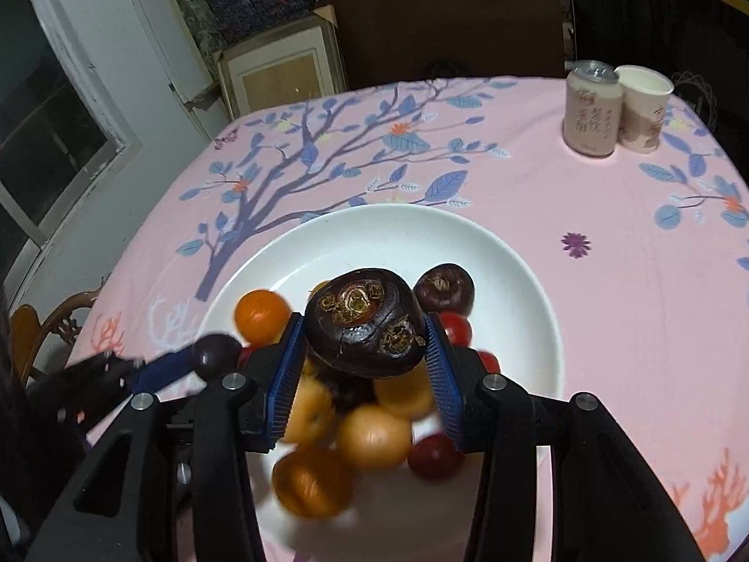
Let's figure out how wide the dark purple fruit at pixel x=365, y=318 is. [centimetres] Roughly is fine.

4 cm.

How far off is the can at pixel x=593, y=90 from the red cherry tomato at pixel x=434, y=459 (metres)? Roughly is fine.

0.33 m.

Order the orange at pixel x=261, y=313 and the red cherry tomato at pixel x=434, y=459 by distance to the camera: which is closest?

The red cherry tomato.

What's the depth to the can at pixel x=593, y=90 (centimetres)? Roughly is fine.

22 cm.

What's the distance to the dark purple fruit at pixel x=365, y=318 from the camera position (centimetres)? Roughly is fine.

11 cm.

